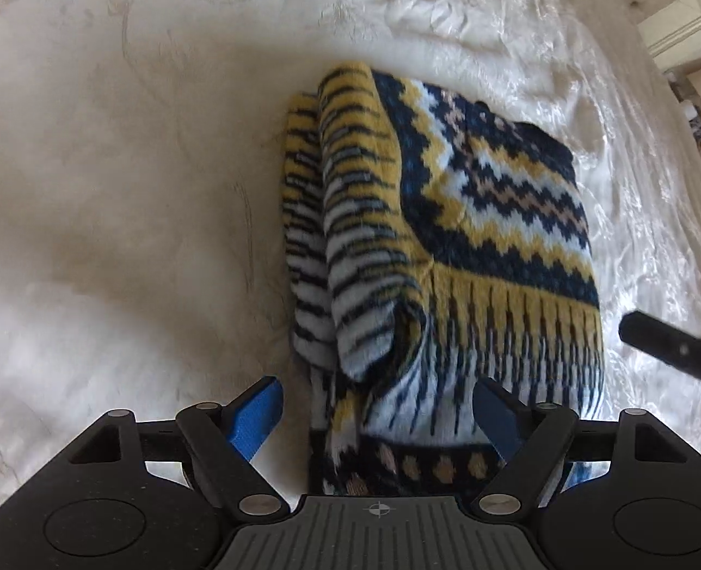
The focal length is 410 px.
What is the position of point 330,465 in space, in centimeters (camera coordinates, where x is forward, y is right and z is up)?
(15.7, -0.9, -7.5)

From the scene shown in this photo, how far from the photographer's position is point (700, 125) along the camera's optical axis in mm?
1270

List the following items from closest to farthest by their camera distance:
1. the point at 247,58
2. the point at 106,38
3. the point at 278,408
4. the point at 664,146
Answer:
the point at 278,408 → the point at 106,38 → the point at 247,58 → the point at 664,146

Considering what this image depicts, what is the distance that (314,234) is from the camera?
0.179 metres

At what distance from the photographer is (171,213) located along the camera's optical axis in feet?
0.516

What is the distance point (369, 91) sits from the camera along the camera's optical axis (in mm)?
190

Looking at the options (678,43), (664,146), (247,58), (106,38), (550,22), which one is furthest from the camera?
(678,43)

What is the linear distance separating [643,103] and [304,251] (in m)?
1.031

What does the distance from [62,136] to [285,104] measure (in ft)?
0.382

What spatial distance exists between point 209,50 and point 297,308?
14.8cm

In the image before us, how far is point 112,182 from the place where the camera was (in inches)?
5.71

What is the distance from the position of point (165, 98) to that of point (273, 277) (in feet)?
0.337

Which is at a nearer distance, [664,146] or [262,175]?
[262,175]

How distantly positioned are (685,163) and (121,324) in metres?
1.274

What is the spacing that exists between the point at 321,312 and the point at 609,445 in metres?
0.121

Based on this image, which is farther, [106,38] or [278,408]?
[106,38]

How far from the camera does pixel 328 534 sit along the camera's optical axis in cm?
5.4

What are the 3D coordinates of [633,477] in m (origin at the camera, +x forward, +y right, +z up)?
(0.056, 0.053, -0.037)

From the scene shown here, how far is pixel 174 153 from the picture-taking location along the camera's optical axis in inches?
6.42

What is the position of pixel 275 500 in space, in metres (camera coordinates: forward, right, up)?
(0.063, -0.014, -0.038)

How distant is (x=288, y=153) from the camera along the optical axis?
0.625ft

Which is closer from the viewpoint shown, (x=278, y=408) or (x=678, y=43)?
(x=278, y=408)

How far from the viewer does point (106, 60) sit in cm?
15.0
